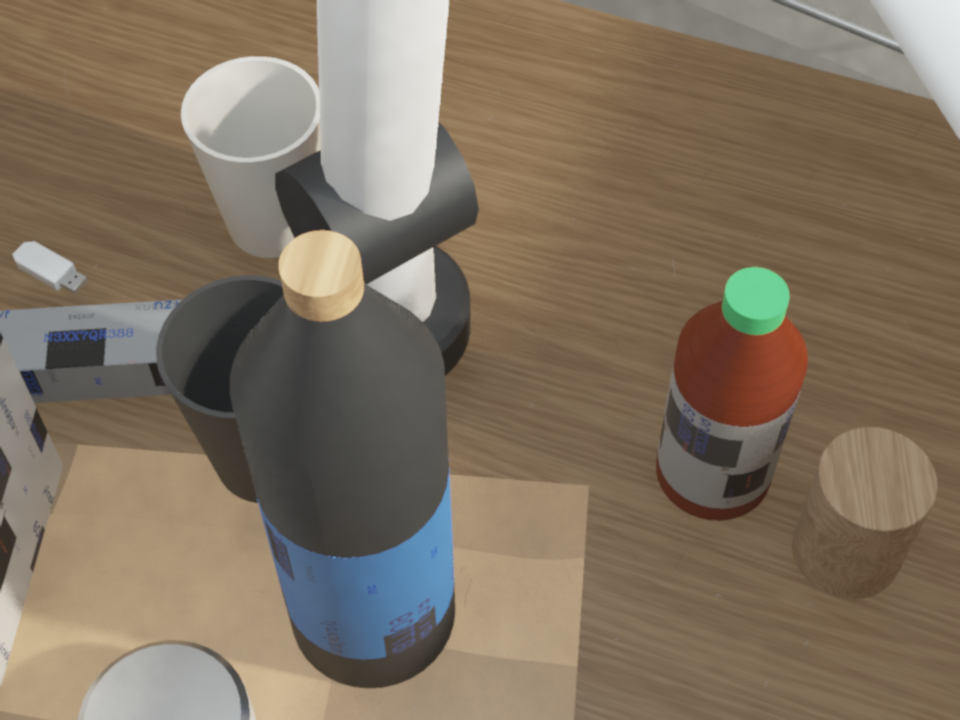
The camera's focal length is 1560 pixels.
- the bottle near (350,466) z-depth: 612 millimetres
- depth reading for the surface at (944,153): 1003 millimetres
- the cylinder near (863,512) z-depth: 771 millimetres
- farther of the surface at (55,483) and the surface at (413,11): the surface at (55,483)
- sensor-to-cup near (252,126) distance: 946 millimetres
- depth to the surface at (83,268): 957 millimetres
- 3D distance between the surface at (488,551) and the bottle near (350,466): 252 millimetres
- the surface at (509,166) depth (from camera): 999 millimetres
